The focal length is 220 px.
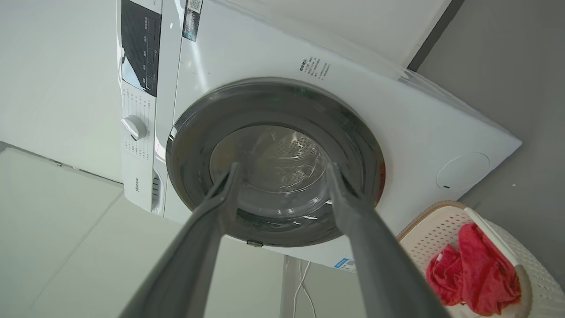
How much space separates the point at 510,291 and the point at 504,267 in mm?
42

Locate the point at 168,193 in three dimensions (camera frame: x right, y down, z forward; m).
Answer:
(-0.302, 0.098, 0.597)

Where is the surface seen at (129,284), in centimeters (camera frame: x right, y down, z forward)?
(-70.6, 59.9, 100.6)

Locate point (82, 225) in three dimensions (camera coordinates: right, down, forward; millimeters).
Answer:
(-1033, 359, 1121)

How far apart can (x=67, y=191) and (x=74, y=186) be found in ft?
0.17

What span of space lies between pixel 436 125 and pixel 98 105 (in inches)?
55.50

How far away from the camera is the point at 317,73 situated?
37.9cm

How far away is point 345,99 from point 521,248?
0.40 metres

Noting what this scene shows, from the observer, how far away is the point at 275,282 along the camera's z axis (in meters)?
1.37

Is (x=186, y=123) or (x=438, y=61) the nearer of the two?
(x=186, y=123)

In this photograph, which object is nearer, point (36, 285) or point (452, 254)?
point (452, 254)

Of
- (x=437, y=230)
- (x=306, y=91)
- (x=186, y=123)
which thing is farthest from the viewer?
(x=437, y=230)

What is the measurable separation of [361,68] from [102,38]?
3.611ft

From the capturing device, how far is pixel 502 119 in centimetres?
51.5

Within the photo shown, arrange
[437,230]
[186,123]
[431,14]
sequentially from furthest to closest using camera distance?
[431,14], [437,230], [186,123]

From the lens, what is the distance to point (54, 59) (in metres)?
0.97

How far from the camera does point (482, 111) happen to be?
0.57 m

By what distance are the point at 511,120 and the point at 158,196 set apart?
0.92 m

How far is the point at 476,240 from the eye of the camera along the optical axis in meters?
0.41

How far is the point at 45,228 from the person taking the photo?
1042 mm

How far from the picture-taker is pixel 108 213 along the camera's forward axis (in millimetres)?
1217

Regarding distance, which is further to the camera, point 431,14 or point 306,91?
point 431,14

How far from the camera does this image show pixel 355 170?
1.474 ft
